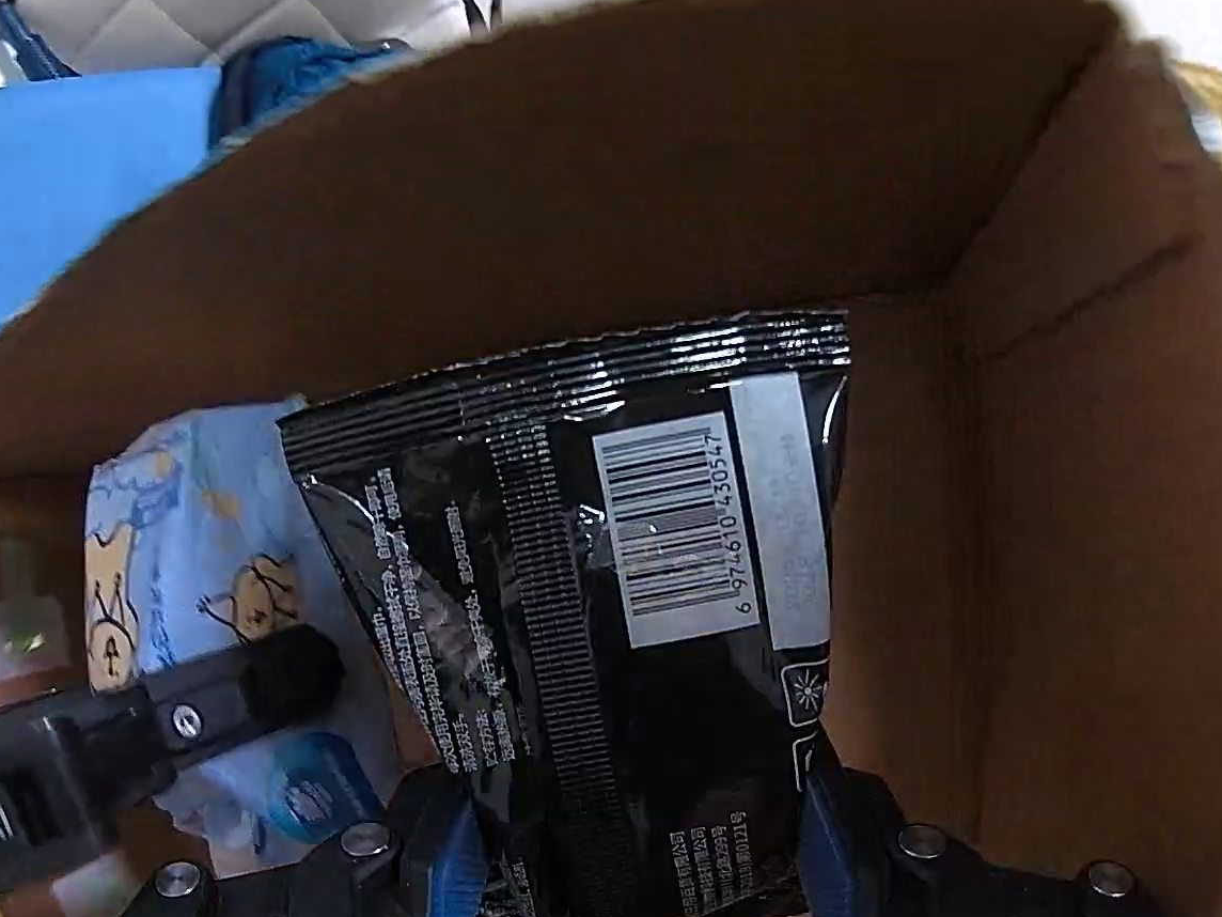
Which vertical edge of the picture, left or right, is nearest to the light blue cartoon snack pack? left
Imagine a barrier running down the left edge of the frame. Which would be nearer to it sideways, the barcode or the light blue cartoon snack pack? the light blue cartoon snack pack
